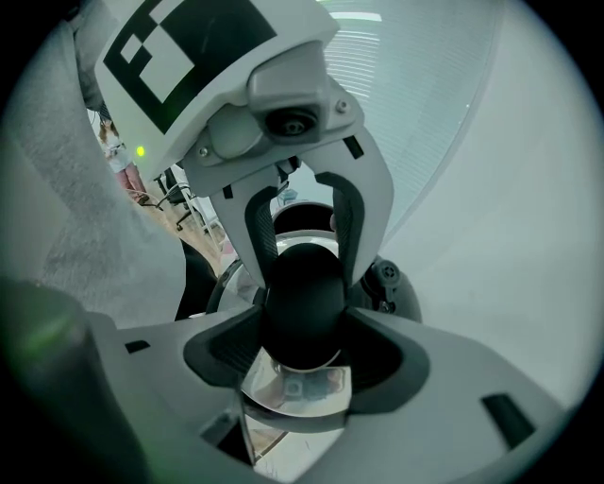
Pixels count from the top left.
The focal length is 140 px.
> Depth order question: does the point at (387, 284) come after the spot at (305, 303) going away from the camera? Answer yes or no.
yes
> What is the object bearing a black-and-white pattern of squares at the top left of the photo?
It is a light-coloured casing with a printed square marker on it.
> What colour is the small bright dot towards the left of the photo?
The small bright dot is yellow-green.
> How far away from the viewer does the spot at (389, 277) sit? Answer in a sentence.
I'd say 12.6 centimetres.
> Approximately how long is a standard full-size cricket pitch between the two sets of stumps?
About 20 metres
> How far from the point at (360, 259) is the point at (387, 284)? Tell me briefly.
About 4.1 centimetres.
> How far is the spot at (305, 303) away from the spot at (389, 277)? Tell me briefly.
Close to 9.7 centimetres.
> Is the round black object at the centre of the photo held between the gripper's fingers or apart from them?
Held between the fingers
